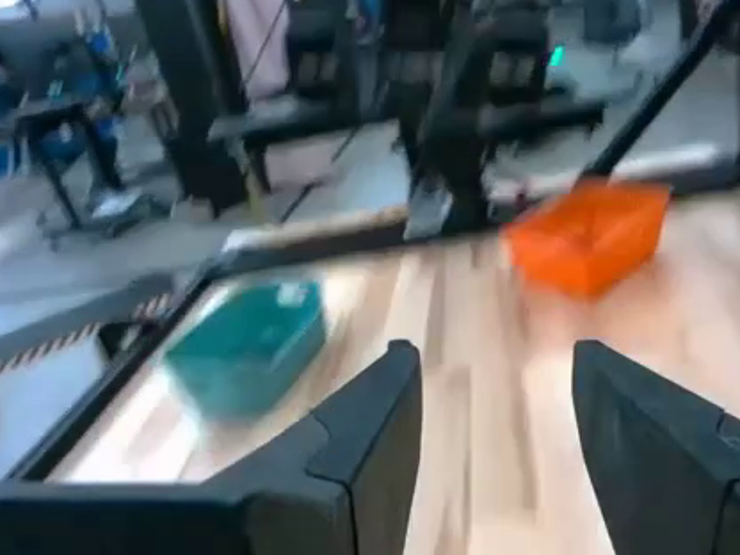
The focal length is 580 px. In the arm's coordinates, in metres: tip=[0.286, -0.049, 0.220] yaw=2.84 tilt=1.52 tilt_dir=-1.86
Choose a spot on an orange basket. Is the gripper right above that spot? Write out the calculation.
Orange basket: at (586, 257)
Where the gripper would land: below the image
Gap right in the image ≈ 0.088 m
Gap up in the image ≈ 0.387 m
Image right, in the arm's axes = (cos(yaw), sin(yaw)) = (cos(2.84), sin(2.84)) = (-0.955, 0.297)
Image up, in the arm's axes = (-sin(yaw), cos(yaw)) = (-0.297, -0.955)
Move = gap right * image right + gap up * image up = 0.088 * (-0.955, 0.297) + 0.387 * (-0.297, -0.955) = (-0.199, -0.343) m
Target = tip + move = (0.286, -0.049) + (-0.199, -0.343) = (0.087, -0.392) m
Distance to move = sqrt((-0.199)^2 + (-0.343)^2) = 0.397 m
Lined up (within 0.02 m)? 0.397 >= 0.02, so no
